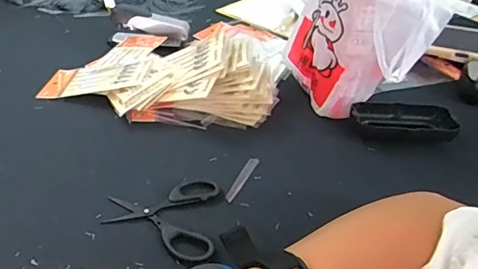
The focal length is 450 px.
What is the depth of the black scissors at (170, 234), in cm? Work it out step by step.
Opposite edges: (109, 197), (219, 196)
Physical span parallel to the image plane ≈ 10.0 cm
Apparent span = √((219 - 109)² + (197 - 196)²) = 110 px
Depth = focal length × physical span / apparent span = 450 × 10.0 / 110 = 40.9 cm
